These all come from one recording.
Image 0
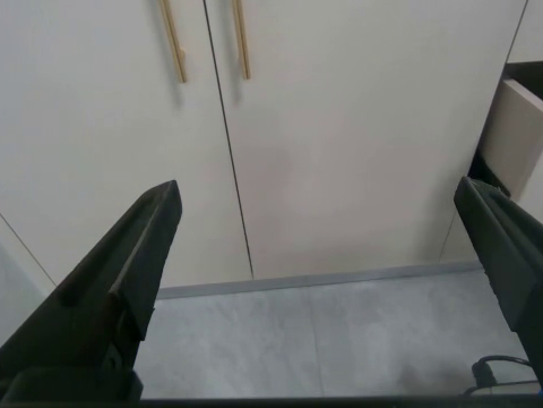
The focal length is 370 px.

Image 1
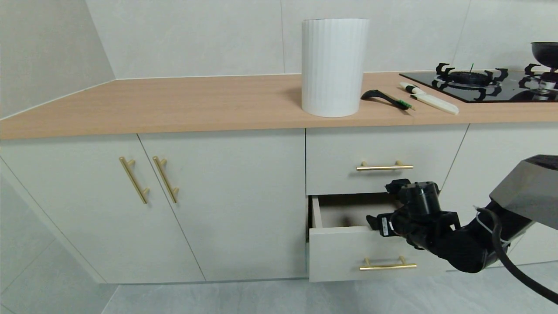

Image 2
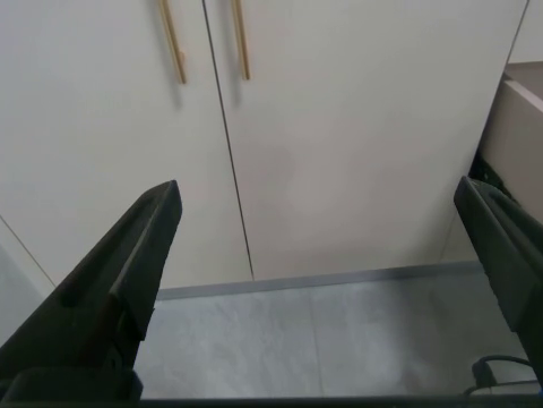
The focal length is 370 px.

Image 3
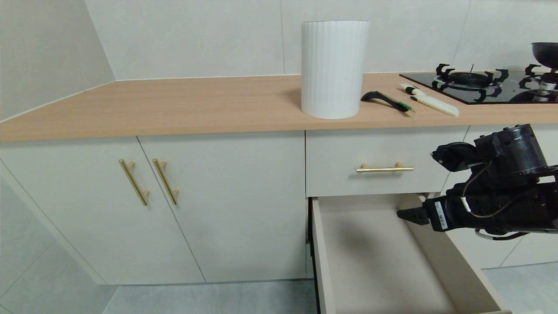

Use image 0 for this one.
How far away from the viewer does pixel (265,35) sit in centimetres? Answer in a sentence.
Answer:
Pixel (265,35) sits 45.8cm from the camera.
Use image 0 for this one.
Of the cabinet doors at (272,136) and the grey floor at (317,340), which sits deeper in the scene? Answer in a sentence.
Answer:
As for the cabinet doors at (272,136) and the grey floor at (317,340), the farther away is the grey floor.
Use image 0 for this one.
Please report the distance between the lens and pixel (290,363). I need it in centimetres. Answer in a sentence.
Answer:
From where the picture was taken, pixel (290,363) is about 74.3cm away.
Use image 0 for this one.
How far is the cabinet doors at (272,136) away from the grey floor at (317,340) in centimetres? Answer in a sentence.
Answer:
The 3D distance between the cabinet doors at (272,136) and the grey floor at (317,340) comes to 45.5cm.
